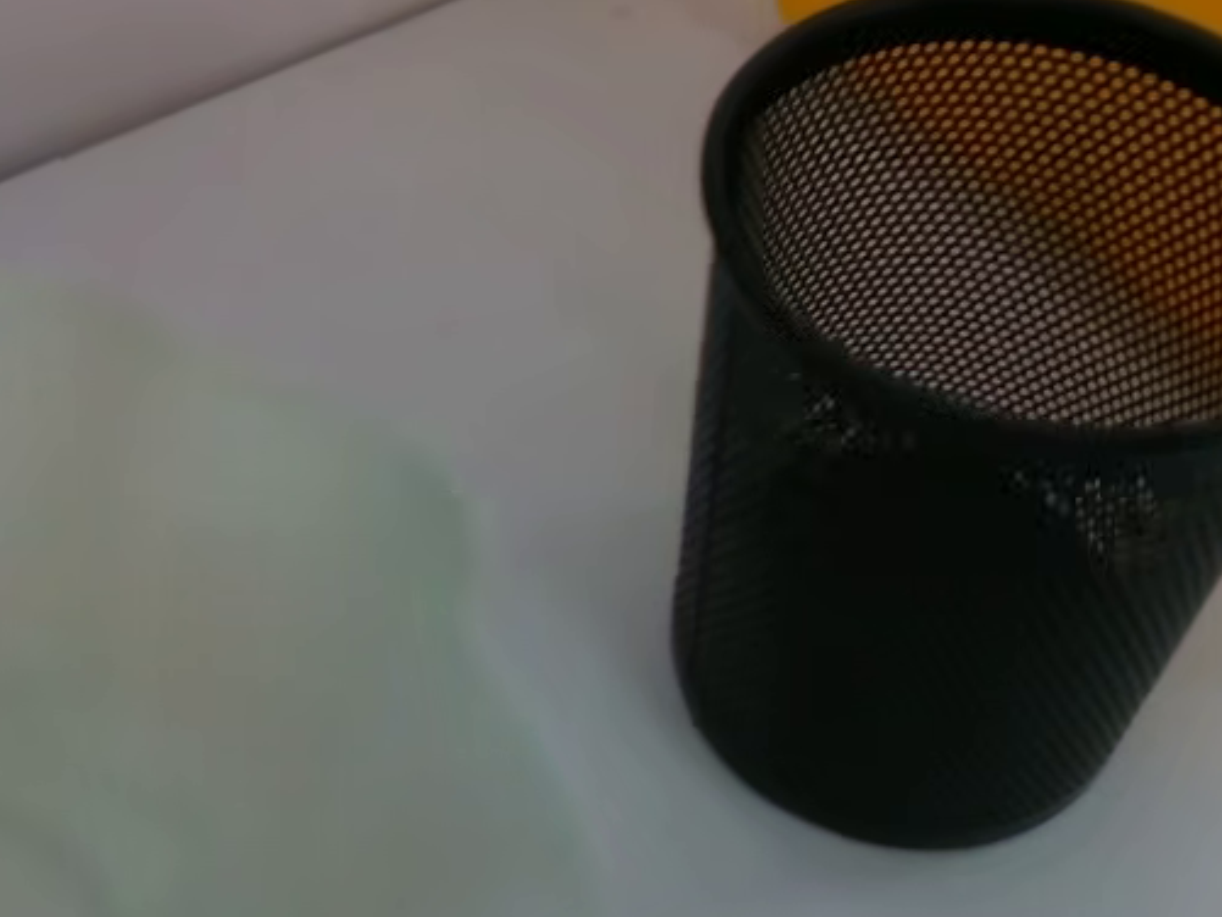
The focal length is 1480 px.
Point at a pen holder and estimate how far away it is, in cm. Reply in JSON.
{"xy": [1030, 440], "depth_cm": 15.7}
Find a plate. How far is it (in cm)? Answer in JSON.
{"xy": [198, 754], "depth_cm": 23.6}
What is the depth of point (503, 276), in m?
0.306
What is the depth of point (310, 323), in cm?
29.4
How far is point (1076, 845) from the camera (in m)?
0.240
